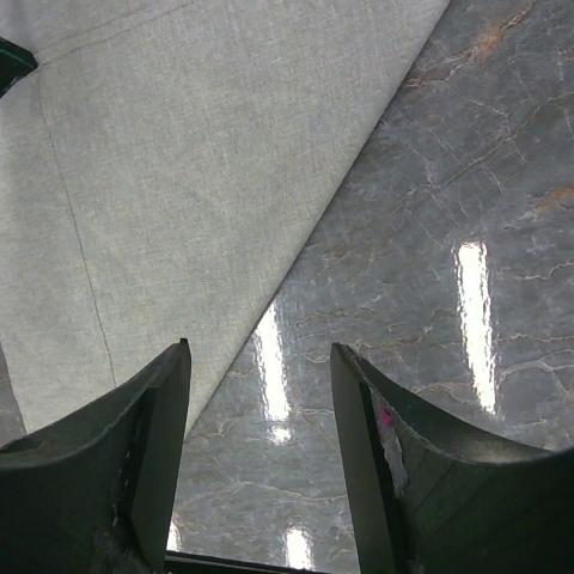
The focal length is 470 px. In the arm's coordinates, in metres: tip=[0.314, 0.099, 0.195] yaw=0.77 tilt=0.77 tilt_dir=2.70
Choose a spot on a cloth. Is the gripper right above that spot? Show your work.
Cloth: pixel (144, 188)
Going straight down, the gripper lands at: (349, 279)
Gap right in the picture ≈ -0.155 m
Gap up in the picture ≈ 0.066 m
Picture right, in the arm's axes = (cos(yaw), sin(yaw)) = (cos(0.77), sin(0.77)) = (0.718, 0.696)
Picture up, in the arm's axes = (-sin(yaw), cos(yaw)) = (-0.696, 0.718)
Move = gap right * picture right + gap up * picture up = -0.155 * (0.718, 0.696) + 0.066 * (-0.696, 0.718) = (-0.157, -0.060) m
Goal = tip + move = (0.314, 0.099) + (-0.157, -0.060) = (0.157, 0.039) m
Distance to move = sqrt((-0.157)^2 + (-0.060)^2) = 0.168 m
Lined up (within 0.02 m)? 0.168 >= 0.02, so no
